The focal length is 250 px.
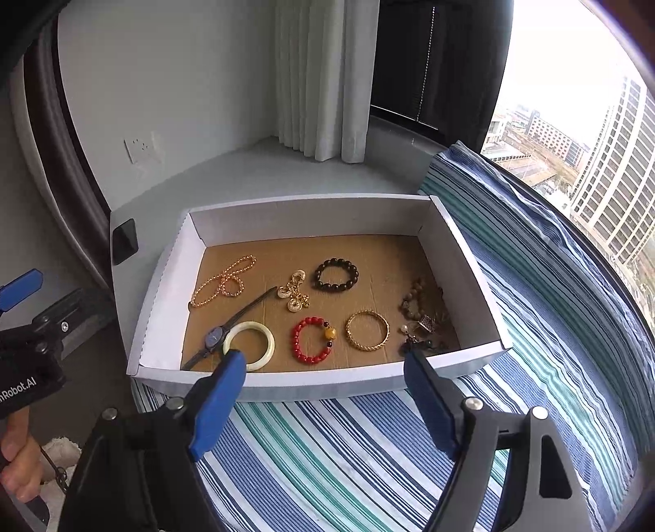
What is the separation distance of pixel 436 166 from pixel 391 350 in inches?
17.53

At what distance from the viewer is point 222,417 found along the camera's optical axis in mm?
79

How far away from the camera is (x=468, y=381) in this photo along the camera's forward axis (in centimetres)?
29.8

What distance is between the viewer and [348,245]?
45.0 cm

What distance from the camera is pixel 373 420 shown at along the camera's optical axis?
272mm

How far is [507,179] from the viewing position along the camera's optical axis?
453 mm

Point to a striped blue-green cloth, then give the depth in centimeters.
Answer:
[347,441], 25.6 centimeters

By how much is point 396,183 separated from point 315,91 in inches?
13.01

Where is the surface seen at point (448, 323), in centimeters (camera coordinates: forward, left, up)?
(35.5, -19.2, -6.4)

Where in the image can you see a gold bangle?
[367, 329]

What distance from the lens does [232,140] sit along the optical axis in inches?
28.12

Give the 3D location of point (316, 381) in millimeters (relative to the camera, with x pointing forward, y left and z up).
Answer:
(216, 7, -89)

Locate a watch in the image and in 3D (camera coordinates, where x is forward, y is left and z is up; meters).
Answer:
[213,339], at (0.326, 0.157, -0.080)

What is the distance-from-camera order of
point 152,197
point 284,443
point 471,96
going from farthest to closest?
point 152,197
point 471,96
point 284,443

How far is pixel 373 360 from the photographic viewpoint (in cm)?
32.1

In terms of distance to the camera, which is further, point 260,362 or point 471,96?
point 471,96

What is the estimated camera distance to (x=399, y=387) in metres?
0.290

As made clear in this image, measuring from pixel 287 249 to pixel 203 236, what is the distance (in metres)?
0.164

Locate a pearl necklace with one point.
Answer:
[223,281]

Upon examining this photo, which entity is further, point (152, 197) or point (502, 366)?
point (152, 197)

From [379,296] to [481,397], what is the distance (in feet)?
0.734

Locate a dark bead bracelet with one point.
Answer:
[336, 274]

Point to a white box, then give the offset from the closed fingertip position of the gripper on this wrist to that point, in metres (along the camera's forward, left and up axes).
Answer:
(470, 261), offset (0.181, -0.204, 0.066)
